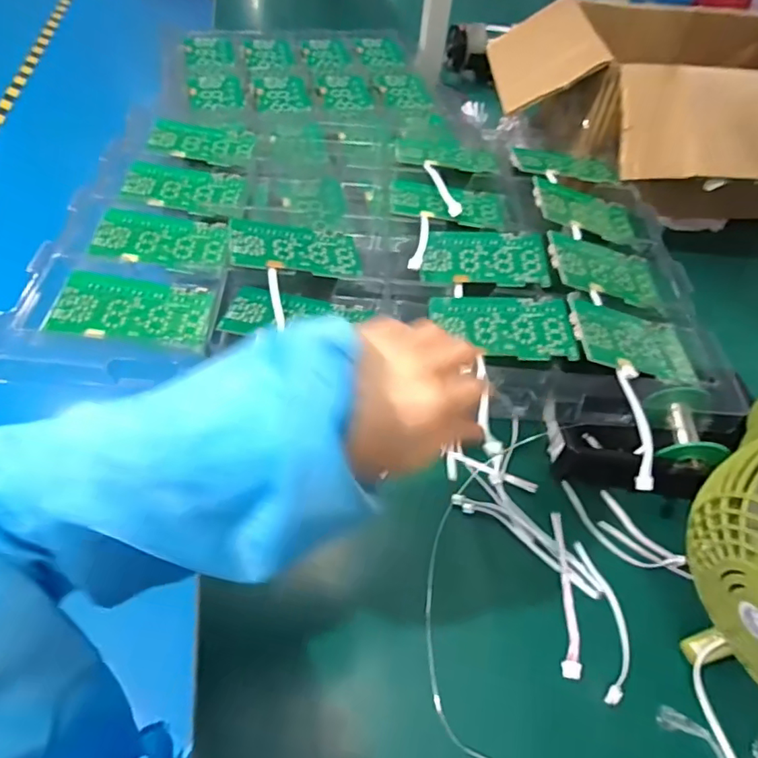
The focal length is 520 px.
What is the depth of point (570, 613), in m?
0.447
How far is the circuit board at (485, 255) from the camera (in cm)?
55.7
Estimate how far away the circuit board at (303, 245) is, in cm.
53.8
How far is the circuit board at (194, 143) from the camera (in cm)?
67.1
